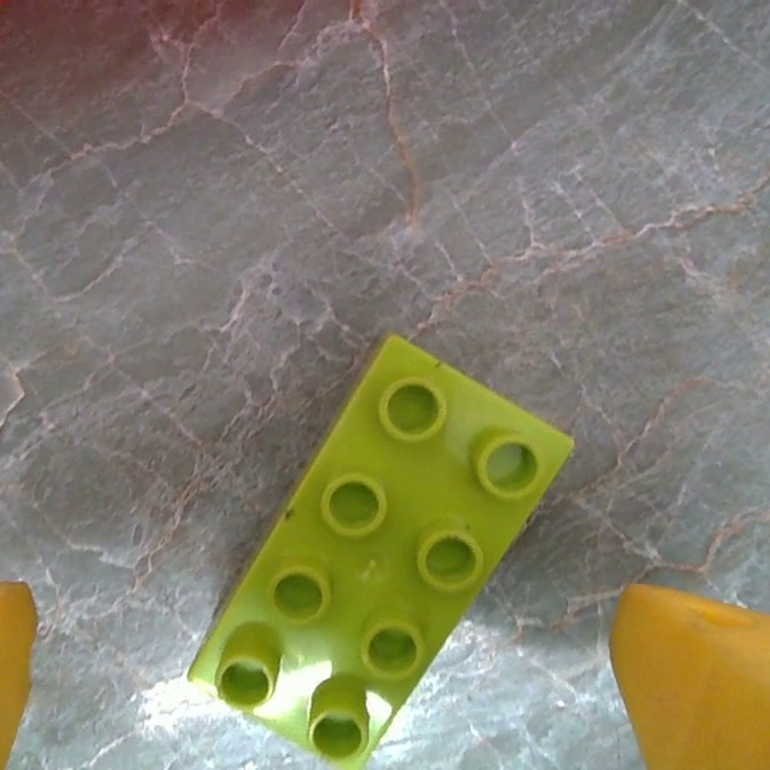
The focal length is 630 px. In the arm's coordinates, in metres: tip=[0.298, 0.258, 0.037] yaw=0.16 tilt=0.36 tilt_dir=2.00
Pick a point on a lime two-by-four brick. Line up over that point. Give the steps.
Lime two-by-four brick: at (382, 562)
Where the gripper would land: (328, 604)
Gap right in the picture ≈ 0.008 m
Gap up in the picture ≈ 0.007 m
Picture right, in the arm's axes = (cos(yaw), sin(yaw)) = (cos(0.16), sin(0.16)) = (0.987, 0.159)
Picture up, in the arm's axes = (-sin(yaw), cos(yaw)) = (-0.159, 0.987)
Move = gap right × picture right + gap up × picture up = 0.008 × (0.987, 0.159) + 0.007 × (-0.159, 0.987) = (0.007, 0.008) m
New position = tip + move = (0.298, 0.258) + (0.007, 0.008) = (0.305, 0.266) m
Length of the move = √(0.007² + 0.008²) = 0.011 m
Lined up before the move (within 0.02 m)? 0.011 < 0.02, so yes
